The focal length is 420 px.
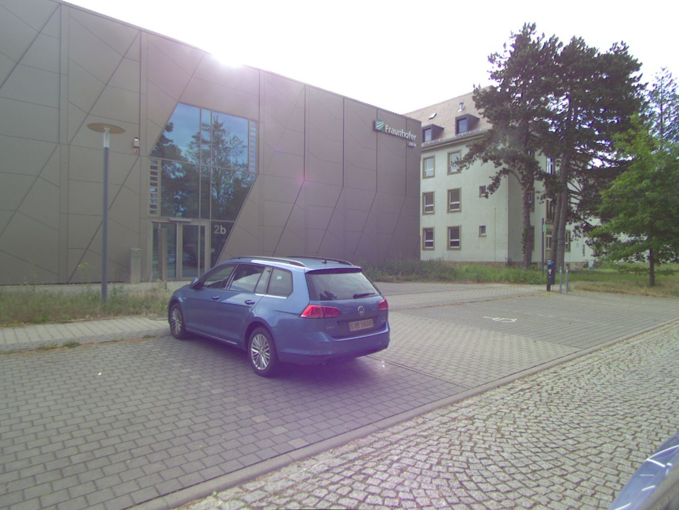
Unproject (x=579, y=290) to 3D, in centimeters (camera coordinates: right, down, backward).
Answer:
(1043, 149, -1883)

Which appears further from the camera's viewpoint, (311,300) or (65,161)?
(65,161)

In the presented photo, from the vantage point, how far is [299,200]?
856 inches

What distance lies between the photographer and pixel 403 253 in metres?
27.1

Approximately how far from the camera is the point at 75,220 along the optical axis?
49.4 feet

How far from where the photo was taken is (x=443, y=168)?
41051 millimetres

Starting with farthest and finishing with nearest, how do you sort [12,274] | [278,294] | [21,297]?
1. [12,274]
2. [21,297]
3. [278,294]

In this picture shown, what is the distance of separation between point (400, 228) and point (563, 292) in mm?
11065

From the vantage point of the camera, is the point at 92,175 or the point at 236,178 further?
the point at 236,178

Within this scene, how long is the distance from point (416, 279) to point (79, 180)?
1520 centimetres

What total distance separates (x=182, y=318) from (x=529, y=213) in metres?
30.5

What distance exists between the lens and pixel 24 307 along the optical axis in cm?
818

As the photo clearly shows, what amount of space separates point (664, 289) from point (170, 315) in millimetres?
20168

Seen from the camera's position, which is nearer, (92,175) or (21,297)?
(21,297)

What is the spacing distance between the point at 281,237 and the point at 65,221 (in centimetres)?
936

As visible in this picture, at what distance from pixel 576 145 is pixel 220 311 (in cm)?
3187

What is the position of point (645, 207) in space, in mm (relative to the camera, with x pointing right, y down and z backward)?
(13948, -2104, -19836)

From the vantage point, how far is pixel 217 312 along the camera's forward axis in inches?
243

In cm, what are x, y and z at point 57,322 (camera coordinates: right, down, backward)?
(-557, 129, -809)

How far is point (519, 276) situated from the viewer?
922 inches

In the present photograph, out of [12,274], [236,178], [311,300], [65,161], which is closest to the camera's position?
[311,300]

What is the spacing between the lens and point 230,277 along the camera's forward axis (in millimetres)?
6308

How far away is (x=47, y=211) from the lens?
14455 millimetres
